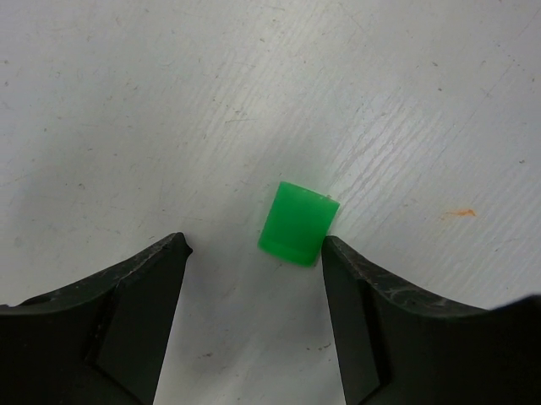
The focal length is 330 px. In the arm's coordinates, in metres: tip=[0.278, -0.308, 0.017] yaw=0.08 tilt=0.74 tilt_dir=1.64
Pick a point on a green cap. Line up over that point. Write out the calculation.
Green cap: at (301, 214)
Where the gripper would land: (252, 241)
Error right in the image ≈ 0.021 m
Error up in the image ≈ 0.013 m
Image right, in the arm's axes = (cos(yaw), sin(yaw)) = (cos(0.08), sin(0.08)) = (0.997, 0.080)
Image up, in the arm's axes = (-sin(yaw), cos(yaw)) = (-0.080, 0.997)
Move = error right × image right + error up × image up = 0.021 × (0.997, 0.080) + 0.013 × (-0.080, 0.997) = (0.020, 0.015) m
New position = tip + move = (0.278, -0.308) + (0.020, 0.015) = (0.298, -0.293) m
Distance to move = √(0.020² + 0.015²) = 0.025 m
Already lined up (within 0.02 m)? 0.025 ≥ 0.02, so no
